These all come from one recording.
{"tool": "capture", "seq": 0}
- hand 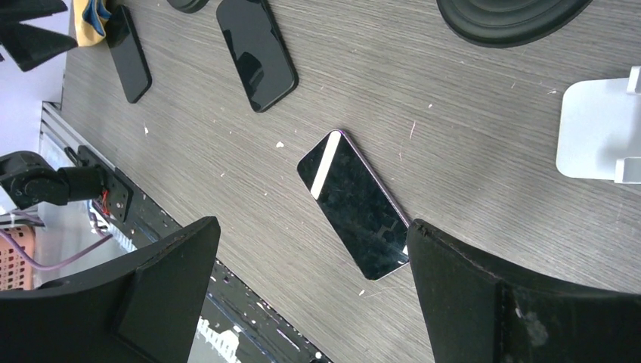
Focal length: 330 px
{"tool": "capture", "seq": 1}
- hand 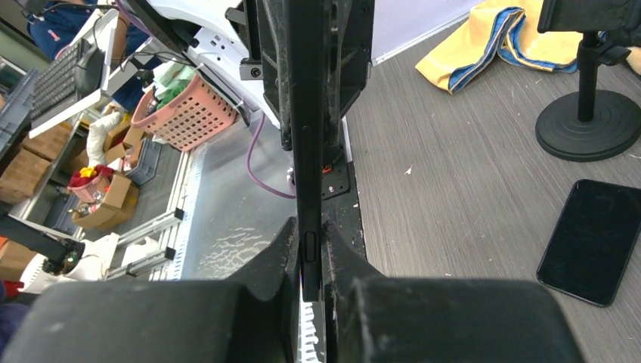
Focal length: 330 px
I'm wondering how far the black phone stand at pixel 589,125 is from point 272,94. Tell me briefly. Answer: About 46.0 centimetres, straight-line.
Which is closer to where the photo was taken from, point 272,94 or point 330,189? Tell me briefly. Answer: I'd say point 272,94.
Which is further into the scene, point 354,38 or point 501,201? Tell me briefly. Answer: Point 501,201 sits farther back.
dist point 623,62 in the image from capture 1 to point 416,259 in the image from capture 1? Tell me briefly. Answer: They're about 40.5 centimetres apart.
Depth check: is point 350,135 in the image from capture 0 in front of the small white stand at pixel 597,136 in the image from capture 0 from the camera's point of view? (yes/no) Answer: No.
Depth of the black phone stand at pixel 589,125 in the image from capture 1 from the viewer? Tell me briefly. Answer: 42.9 centimetres from the camera.
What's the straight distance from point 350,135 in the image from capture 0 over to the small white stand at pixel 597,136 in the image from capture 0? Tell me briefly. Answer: Best guess: 19.2 centimetres.
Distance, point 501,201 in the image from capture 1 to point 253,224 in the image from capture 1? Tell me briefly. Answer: About 47.8 centimetres apart.
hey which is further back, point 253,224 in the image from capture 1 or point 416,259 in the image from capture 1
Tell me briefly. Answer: That would be point 253,224 in the image from capture 1.
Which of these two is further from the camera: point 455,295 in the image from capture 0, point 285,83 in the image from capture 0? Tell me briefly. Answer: Looks like point 285,83 in the image from capture 0.
